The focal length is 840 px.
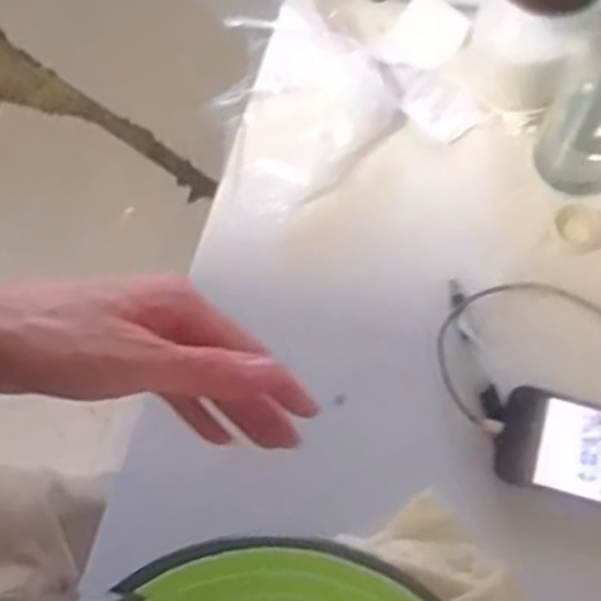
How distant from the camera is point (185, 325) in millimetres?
369

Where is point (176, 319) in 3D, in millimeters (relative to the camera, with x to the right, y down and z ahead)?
(-54, 9, 368)

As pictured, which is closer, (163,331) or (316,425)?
(163,331)

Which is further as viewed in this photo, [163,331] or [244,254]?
[244,254]

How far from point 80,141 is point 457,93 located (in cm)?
107.5

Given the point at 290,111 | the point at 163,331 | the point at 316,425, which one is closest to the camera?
the point at 163,331

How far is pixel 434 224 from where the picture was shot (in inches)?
26.37

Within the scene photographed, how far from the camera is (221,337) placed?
1.244 feet

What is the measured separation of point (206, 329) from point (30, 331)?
7.4cm

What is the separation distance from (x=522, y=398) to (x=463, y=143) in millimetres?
215

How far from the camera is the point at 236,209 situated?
0.69 m

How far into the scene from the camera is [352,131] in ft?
2.21

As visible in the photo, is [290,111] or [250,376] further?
[290,111]

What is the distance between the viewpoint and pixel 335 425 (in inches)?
25.06

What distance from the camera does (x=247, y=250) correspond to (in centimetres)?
68.1

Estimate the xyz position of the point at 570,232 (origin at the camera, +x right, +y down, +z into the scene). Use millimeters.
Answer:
(211, -53, 658)

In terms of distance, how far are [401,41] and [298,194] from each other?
0.17m

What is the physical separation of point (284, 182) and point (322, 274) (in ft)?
0.27

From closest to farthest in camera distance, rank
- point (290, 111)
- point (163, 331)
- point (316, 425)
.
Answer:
point (163, 331) < point (316, 425) < point (290, 111)

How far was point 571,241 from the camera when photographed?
2.153 feet

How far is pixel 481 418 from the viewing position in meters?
0.61

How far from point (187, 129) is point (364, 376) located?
137.2 cm

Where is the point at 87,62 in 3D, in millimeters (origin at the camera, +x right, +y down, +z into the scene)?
(-467, -521, 1904)
